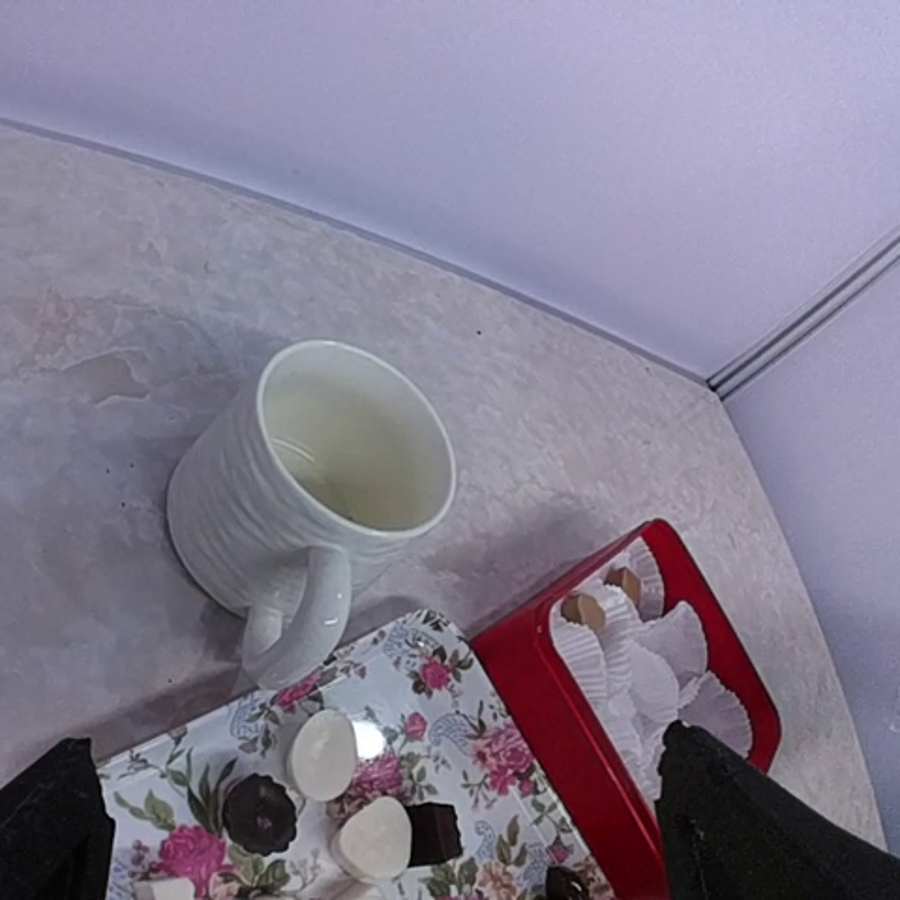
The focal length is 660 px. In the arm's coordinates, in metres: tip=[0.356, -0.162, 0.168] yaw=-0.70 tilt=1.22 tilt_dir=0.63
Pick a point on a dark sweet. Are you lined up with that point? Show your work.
Dark sweet: at (255, 810)
Spot straight below the gripper: (137, 839)
Gap right in the image ≈ 0.037 m
Gap up in the image ≈ 0.015 m
Image right, in the arm's axes = (cos(yaw), sin(yaw)) = (cos(-0.70), sin(-0.70)) = (0.765, -0.644)
Image up, in the arm's axes = (-sin(yaw), cos(yaw)) = (0.644, 0.765)
Move = gap right × image right + gap up × image up = 0.037 × (0.765, -0.644) + 0.015 × (0.644, 0.765) = (0.038, -0.012) m
Goal = tip + move = (0.356, -0.162) + (0.038, -0.012) = (0.394, -0.174) m
Length of the move = √(0.038² + (-0.012)²) = 0.040 m
Lined up (within 0.02 m)? 0.040 ≥ 0.02, so no
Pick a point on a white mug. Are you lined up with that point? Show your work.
White mug: at (323, 469)
Spot straight below the gripper: (137, 839)
Gap right in the image ≈ 0.054 m
Gap up in the image ≈ 0.169 m
Image right, in the arm's axes = (cos(yaw), sin(yaw)) = (cos(-0.70), sin(-0.70)) = (0.765, -0.644)
Image up, in the arm's axes = (-sin(yaw), cos(yaw)) = (0.644, 0.765)
Move = gap right × image right + gap up × image up = 0.054 × (0.765, -0.644) + 0.169 × (0.644, 0.765) = (0.150, 0.095) m
Goal = tip + move = (0.356, -0.162) + (0.150, 0.095) = (0.506, -0.067) m
Length of the move = √(0.150² + 0.095²) = 0.178 m
Lined up (within 0.02 m)? 0.178 ≥ 0.02, so no
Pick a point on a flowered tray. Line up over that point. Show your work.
Flowered tray: at (435, 732)
Spot straight below the gripper: (137, 839)
Gap right in the image ≈ 0.133 m
Gap up in the image ≈ 0.064 m
Image right, in the arm's axes = (cos(yaw), sin(yaw)) = (cos(-0.70), sin(-0.70)) = (0.765, -0.644)
Image up, in the arm's axes = (-sin(yaw), cos(yaw)) = (0.644, 0.765)
Move = gap right × image right + gap up × image up = 0.133 × (0.765, -0.644) + 0.064 × (0.644, 0.765) = (0.143, -0.037) m
Goal = tip + move = (0.356, -0.162) + (0.143, -0.037) = (0.499, -0.199) m
Length of the move = √(0.143² + (-0.037)²) = 0.148 m
Lined up before moving (within 0.02 m)? 0.148 ≥ 0.02, so no
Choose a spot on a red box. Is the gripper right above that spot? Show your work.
Red box: at (606, 805)
Spot straight below the gripper: (137, 839)
Gap right in the image ≈ 0.207 m
Gap up in the image ≈ 0.021 m
Image right, in the arm's axes = (cos(yaw), sin(yaw)) = (cos(-0.70), sin(-0.70)) = (0.765, -0.644)
Image up, in the arm's axes = (-sin(yaw), cos(yaw)) = (0.644, 0.765)
Move = gap right × image right + gap up × image up = 0.207 × (0.765, -0.644) + 0.021 × (0.644, 0.765) = (0.172, -0.117) m
Goal = tip + move = (0.356, -0.162) + (0.172, -0.117) = (0.528, -0.279) m
Length of the move = √(0.172² + (-0.117)²) = 0.208 m
Lined up (within 0.02 m)? 0.208 ≥ 0.02, so no
